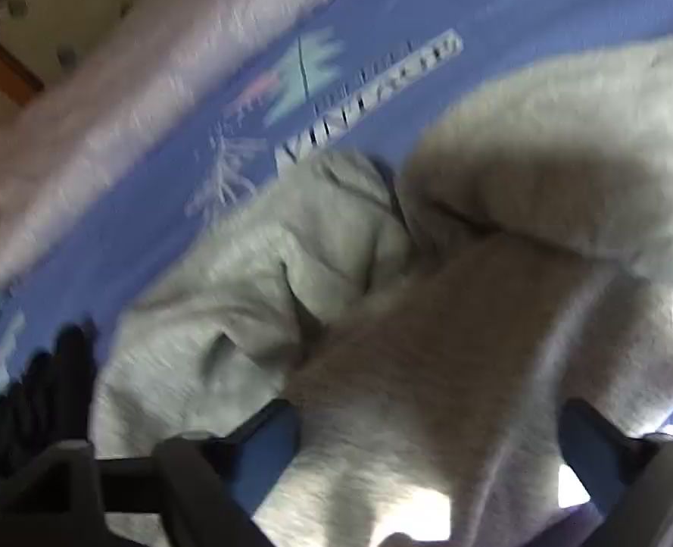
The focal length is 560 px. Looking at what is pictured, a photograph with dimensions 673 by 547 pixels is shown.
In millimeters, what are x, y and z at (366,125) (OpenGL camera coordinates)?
(18, 98, -367)

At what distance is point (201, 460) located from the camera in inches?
3.49

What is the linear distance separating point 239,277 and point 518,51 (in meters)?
0.22

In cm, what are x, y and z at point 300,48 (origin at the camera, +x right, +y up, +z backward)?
(-4.2, 22.9, -55.0)

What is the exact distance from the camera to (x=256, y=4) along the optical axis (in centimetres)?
60.7

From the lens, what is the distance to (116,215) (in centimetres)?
65.1

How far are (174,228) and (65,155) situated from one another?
1.504 ft

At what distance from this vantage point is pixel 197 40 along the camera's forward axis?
0.64m

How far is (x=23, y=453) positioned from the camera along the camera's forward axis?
14.99 inches

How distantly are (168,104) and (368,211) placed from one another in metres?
0.55

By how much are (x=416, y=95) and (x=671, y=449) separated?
303mm

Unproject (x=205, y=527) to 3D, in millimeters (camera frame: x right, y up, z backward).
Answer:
(-18, -33, -69)

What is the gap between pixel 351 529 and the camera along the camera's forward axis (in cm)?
13.7

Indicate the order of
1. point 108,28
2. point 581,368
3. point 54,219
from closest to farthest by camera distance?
1. point 581,368
2. point 54,219
3. point 108,28

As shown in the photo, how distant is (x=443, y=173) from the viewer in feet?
0.63

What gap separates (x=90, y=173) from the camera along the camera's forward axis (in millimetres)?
752

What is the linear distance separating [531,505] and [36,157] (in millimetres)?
1216

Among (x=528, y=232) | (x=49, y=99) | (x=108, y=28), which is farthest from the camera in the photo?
(x=108, y=28)

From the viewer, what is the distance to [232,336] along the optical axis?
0.595 ft

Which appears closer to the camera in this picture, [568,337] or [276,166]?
[568,337]

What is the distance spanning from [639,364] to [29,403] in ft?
1.53

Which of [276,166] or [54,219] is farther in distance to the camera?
[54,219]

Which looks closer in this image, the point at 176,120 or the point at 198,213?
the point at 198,213
